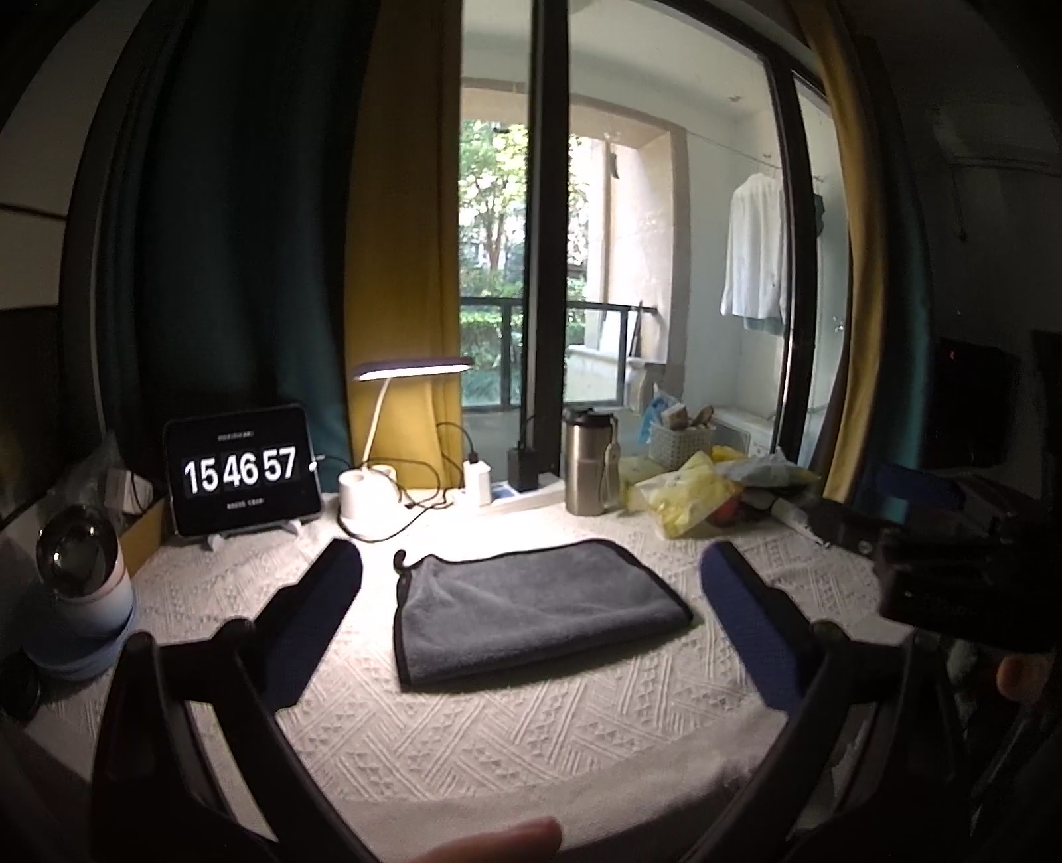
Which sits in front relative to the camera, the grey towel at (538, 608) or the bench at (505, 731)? The bench
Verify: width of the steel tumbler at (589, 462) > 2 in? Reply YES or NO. YES
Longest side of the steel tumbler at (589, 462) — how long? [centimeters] 17.3 cm
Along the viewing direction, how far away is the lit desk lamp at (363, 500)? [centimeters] 56.1 cm
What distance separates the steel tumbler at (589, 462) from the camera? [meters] 0.604 m
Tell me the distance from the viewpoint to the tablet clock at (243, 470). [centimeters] 50.1 cm
